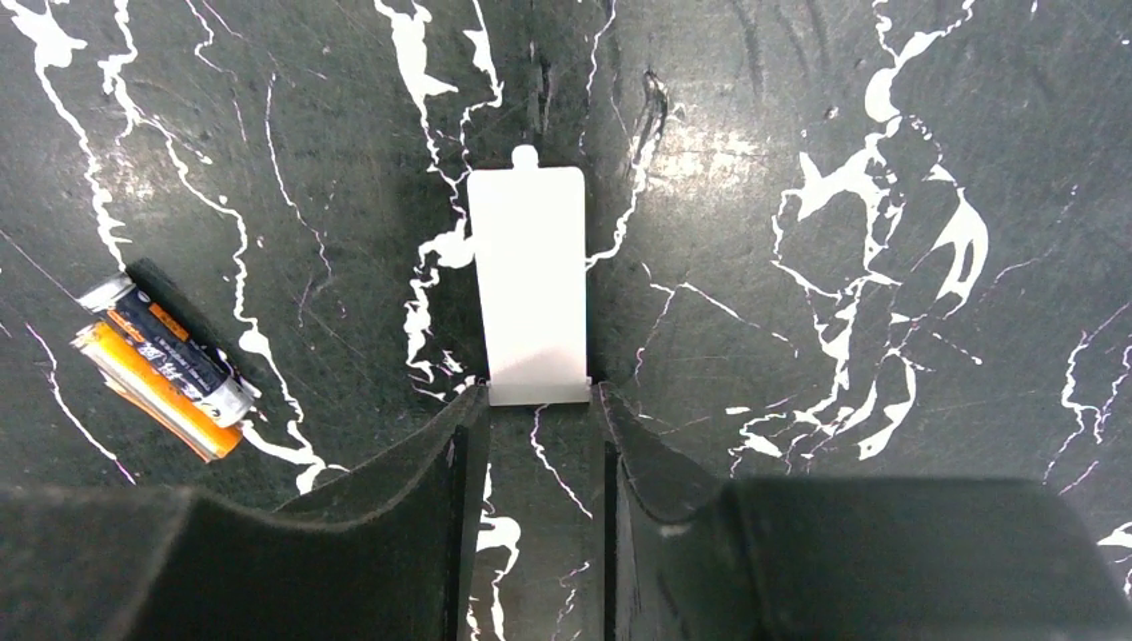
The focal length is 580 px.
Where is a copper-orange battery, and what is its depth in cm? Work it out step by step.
Pixel: (143, 386)
Edges: (80, 333), (228, 451)
Apparent size = √((228 − 80)² + (451 − 333)²) = 189 px
Actual size ≈ 4.2 cm
Distance = focal length × actual size ÷ apparent size = 580 × 4.2 ÷ 189 = 12.9 cm
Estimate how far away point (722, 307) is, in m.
0.139
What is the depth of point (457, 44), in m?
0.106
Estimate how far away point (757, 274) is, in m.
0.135
